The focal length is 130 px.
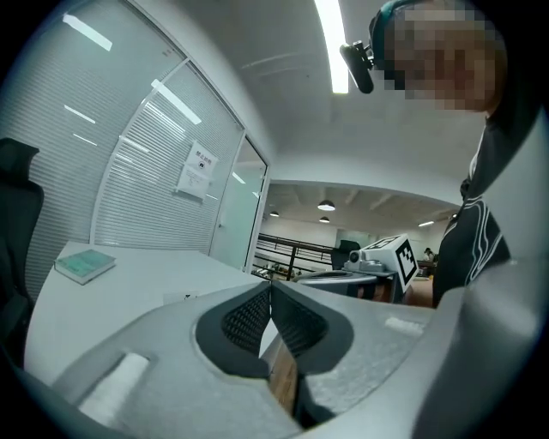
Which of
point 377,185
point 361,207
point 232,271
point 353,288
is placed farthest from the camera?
point 361,207

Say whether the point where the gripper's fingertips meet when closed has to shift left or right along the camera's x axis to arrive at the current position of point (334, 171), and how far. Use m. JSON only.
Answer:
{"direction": "right", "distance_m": 1.124}

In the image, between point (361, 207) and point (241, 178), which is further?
point (361, 207)

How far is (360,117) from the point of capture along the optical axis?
1.978 m

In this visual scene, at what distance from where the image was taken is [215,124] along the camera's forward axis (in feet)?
3.800

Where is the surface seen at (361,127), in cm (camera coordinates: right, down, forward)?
(188.1, -191.7, 208.3)

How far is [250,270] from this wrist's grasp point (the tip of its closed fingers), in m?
2.402

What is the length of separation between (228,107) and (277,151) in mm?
1576

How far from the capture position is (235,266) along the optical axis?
2021mm

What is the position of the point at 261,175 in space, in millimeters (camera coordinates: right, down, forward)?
(-217, -809, 2390)

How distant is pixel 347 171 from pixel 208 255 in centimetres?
252.3

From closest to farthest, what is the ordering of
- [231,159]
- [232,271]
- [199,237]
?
[232,271] → [199,237] → [231,159]

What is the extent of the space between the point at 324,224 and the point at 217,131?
451.0 cm

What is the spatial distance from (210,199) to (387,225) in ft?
18.528

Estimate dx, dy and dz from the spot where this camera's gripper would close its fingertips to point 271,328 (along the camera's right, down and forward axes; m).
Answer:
(-0.012, 0.317, 0.242)

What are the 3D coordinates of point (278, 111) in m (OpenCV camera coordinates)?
(0.122, -2.241, 2.283)

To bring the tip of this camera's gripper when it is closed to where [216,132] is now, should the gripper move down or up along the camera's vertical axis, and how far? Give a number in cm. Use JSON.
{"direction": "up", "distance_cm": 98.4}

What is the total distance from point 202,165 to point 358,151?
2608 millimetres

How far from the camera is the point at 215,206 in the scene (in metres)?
1.376

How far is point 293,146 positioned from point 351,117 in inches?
55.96

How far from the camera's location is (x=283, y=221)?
199.01 inches

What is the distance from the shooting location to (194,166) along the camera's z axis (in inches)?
40.97

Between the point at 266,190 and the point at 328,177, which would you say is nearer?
the point at 328,177

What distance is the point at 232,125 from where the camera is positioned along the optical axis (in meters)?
1.388

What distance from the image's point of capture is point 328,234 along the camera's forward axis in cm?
457.6

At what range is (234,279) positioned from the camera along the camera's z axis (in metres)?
0.733

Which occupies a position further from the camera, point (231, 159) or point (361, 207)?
point (361, 207)
